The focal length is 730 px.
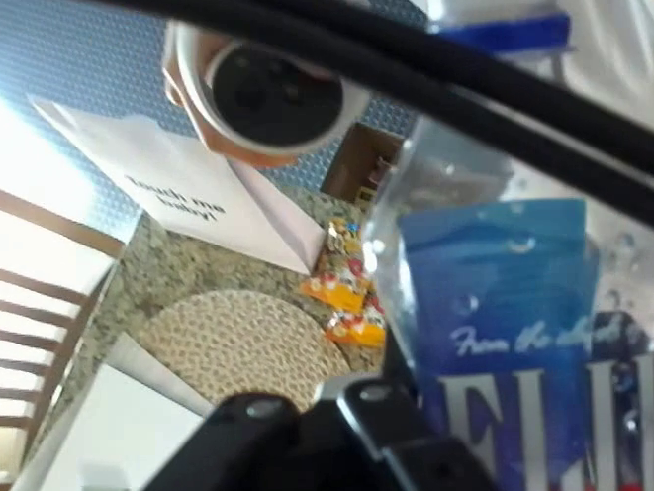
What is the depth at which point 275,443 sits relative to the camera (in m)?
0.112

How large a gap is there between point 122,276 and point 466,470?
3.161ft

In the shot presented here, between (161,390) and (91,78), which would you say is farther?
(91,78)

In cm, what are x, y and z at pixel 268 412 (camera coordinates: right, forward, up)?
(-0.9, 11.7, -2.7)

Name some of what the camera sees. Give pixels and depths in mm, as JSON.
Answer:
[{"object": "bottle", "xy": [501, 280], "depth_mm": 134}]

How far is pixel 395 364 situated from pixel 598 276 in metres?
0.042

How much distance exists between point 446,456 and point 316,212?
866 mm

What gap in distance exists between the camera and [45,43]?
93.58 inches

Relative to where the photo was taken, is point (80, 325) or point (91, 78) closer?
point (80, 325)

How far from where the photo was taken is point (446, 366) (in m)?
0.135

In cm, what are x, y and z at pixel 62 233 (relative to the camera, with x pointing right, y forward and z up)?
(-40.1, 114.3, 1.7)

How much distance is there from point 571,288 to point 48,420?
0.967 metres

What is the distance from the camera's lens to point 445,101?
115 mm

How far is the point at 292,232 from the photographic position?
87.4 cm

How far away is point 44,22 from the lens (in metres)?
2.412

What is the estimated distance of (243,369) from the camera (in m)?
0.919

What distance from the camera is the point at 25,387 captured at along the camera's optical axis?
109.4 cm
